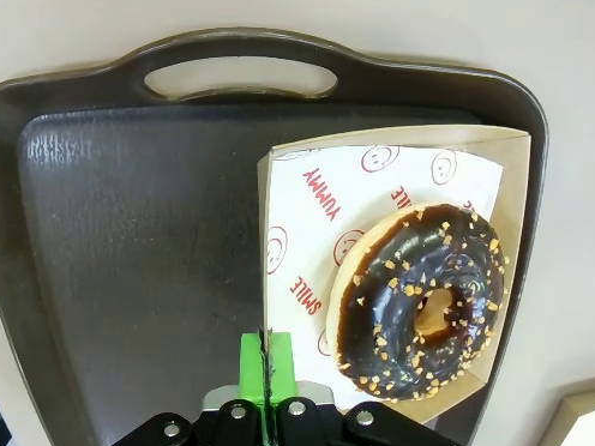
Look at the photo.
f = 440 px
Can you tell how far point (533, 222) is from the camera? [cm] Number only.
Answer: 18.5
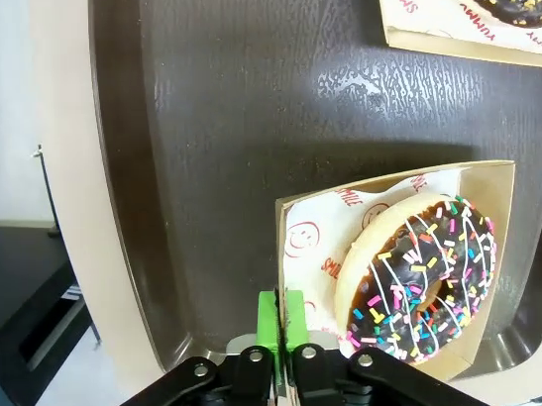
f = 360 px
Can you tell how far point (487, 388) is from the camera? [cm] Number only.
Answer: 25.8
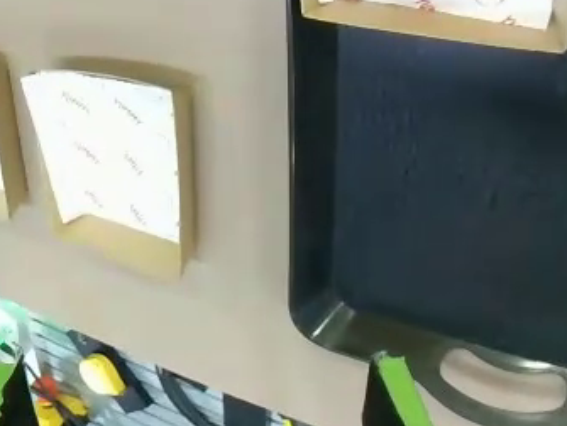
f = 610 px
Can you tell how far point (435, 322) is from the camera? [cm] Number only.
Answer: 37.9
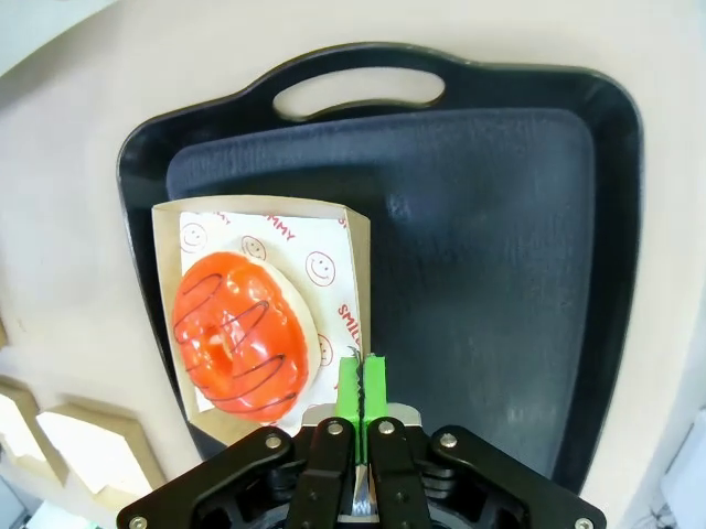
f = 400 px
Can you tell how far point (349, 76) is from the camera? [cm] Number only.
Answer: 18.7
